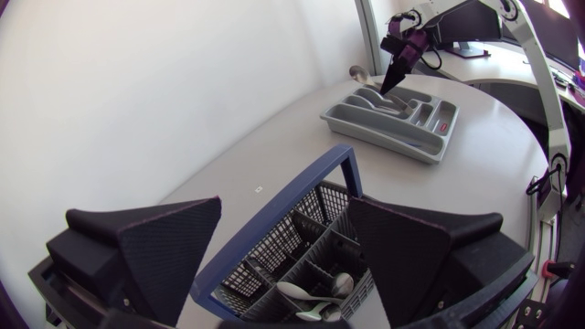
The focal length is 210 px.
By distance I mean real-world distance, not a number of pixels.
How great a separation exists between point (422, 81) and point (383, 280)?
88.9 centimetres

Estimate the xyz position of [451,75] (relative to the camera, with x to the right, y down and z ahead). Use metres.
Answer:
(0.769, -0.339, 0.677)

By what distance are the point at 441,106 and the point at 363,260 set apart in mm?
538

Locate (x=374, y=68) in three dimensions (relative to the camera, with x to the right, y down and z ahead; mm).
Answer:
(430, -382, 869)

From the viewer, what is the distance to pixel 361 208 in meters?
0.10

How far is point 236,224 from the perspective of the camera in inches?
17.20

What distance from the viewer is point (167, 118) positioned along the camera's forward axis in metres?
0.57

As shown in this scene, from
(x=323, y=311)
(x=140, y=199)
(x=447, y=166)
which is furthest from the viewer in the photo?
(x=140, y=199)

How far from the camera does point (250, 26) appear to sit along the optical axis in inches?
26.20

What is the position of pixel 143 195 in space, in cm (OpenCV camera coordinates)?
(-46.3, 15.1, 55.7)

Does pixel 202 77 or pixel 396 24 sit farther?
pixel 202 77

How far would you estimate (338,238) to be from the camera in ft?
0.78

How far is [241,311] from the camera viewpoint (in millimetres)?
194

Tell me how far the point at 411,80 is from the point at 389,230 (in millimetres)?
882

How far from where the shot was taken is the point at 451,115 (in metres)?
0.47

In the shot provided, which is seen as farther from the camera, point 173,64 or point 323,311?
point 173,64

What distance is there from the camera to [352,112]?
1.926ft

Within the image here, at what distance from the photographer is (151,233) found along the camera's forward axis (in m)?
0.05

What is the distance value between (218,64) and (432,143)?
677 mm

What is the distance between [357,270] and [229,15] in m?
0.79

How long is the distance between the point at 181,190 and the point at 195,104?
0.927 ft

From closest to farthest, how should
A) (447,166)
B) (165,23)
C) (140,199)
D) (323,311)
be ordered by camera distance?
(323,311), (447,166), (165,23), (140,199)
